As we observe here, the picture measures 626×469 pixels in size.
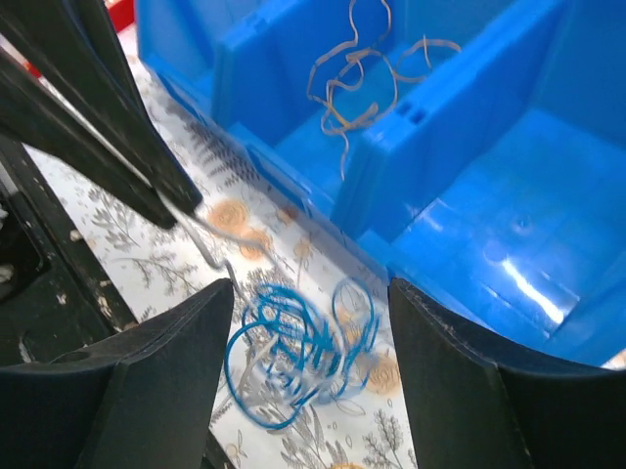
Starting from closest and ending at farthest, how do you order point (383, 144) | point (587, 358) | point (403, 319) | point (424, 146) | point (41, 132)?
point (41, 132)
point (403, 319)
point (587, 358)
point (383, 144)
point (424, 146)

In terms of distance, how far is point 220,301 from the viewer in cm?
12.9

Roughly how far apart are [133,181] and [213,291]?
0.164 ft

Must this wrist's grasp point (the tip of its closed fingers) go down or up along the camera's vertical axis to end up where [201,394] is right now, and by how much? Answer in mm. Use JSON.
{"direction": "down", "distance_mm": 25}

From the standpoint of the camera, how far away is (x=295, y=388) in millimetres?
274

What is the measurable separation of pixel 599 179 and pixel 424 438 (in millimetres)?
296

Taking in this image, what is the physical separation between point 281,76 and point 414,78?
0.462 ft

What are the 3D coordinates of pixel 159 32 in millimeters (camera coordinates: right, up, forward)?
(-156, 209, 386)

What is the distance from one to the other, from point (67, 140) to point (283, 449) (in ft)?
0.802

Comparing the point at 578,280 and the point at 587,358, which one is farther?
the point at 578,280

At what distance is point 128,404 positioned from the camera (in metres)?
0.067

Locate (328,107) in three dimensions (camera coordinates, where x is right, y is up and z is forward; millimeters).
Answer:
(15, 129, 379)

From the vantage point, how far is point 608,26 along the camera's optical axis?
260 millimetres

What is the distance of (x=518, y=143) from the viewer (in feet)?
1.076

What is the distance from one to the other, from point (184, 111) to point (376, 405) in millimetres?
358

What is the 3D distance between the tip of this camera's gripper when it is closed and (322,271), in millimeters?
162

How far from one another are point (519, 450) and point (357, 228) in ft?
0.639

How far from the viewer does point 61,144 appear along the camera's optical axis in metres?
0.077

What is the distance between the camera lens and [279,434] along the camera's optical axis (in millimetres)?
262

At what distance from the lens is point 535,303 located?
10.54 inches

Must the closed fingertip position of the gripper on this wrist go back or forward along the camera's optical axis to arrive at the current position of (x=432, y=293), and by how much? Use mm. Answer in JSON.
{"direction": "forward", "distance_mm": 82}

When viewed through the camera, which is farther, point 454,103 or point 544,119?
point 544,119

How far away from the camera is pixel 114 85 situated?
0.252 feet

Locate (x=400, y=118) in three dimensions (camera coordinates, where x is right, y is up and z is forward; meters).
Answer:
(0.051, 0.070, 0.223)

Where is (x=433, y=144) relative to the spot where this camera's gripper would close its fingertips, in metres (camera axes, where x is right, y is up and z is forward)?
(0.078, 0.080, 0.096)

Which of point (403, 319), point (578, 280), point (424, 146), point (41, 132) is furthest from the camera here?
point (578, 280)

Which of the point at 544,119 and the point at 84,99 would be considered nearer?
the point at 84,99
